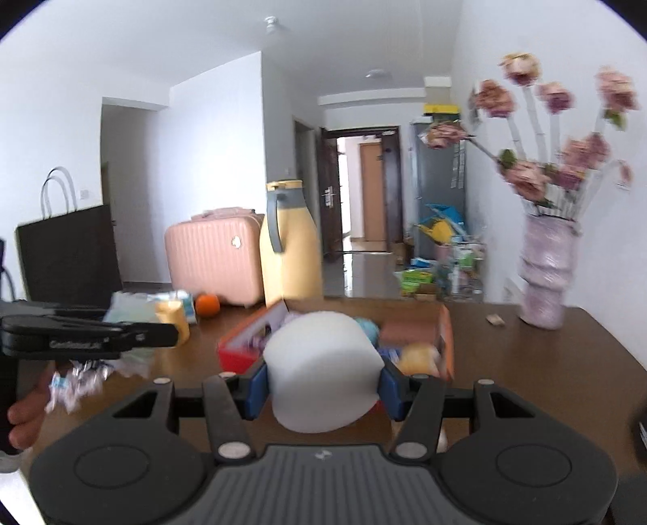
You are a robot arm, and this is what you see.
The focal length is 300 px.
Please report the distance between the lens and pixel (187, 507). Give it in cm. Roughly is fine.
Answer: It's 4 centimetres away.
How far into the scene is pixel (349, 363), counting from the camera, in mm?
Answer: 119 millimetres, roughly.
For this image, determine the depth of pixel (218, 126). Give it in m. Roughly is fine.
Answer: Estimated at 2.77 metres.
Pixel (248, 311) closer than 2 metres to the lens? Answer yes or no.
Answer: yes
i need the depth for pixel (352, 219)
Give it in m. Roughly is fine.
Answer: About 5.12 metres from the camera.
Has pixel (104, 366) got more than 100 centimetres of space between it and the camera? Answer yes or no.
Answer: no
